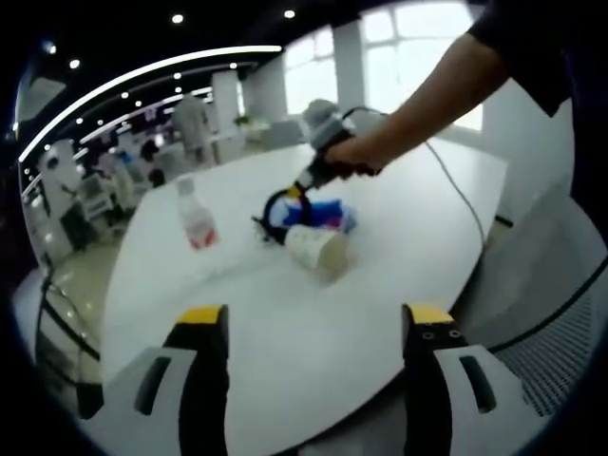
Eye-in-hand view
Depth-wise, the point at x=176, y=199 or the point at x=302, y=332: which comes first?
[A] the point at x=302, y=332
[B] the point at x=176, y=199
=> A
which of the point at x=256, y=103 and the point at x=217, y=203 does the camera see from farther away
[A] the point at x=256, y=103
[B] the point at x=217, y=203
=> A
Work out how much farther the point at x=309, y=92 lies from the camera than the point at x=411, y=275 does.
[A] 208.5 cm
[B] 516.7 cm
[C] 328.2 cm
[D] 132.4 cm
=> C
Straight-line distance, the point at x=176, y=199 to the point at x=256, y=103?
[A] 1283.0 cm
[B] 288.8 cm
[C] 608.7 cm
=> C
